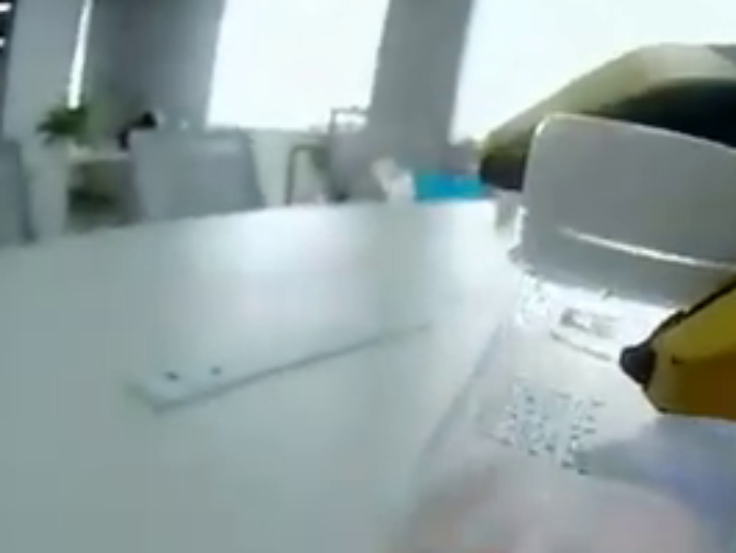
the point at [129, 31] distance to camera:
506 cm
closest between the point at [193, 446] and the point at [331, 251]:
the point at [193, 446]
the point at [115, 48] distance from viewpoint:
521 cm
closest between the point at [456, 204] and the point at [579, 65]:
the point at [456, 204]
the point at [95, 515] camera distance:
25 cm
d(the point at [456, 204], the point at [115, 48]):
517 cm
